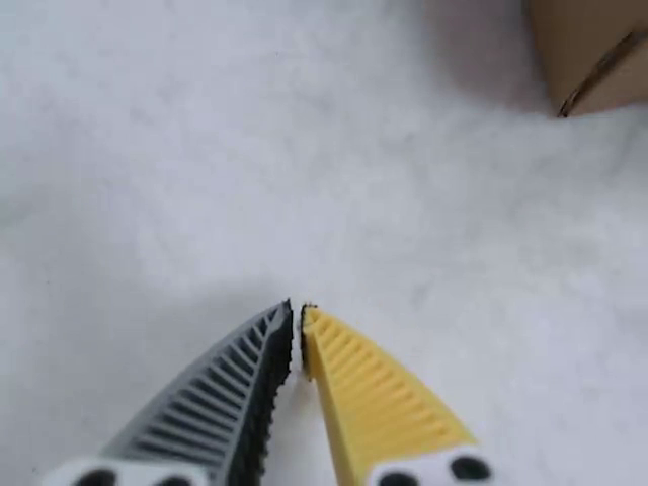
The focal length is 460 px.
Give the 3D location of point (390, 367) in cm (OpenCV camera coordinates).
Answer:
(1.5, 2.8, 10.5)

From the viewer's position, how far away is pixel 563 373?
132 millimetres

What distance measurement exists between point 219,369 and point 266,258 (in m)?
0.050

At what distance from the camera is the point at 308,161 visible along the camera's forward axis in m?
0.150

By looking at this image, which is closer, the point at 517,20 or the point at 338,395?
the point at 338,395

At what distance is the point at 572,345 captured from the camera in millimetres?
133

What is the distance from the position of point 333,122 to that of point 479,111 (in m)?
0.047

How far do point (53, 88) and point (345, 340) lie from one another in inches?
5.42

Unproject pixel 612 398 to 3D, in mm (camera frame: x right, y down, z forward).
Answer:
(82, 44, 130)

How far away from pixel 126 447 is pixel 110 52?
138 mm

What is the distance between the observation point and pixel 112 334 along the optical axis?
146 millimetres

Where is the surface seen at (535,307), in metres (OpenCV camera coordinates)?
(0.062, 0.019, 0.136)

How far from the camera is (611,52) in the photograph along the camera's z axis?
4.22 inches

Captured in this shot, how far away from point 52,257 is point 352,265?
10.0 centimetres

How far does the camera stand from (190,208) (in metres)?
0.151

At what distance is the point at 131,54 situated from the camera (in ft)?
0.531

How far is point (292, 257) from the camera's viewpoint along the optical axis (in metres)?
0.145

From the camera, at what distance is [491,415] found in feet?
0.435

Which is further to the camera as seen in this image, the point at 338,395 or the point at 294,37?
the point at 294,37

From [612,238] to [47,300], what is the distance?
0.178 meters
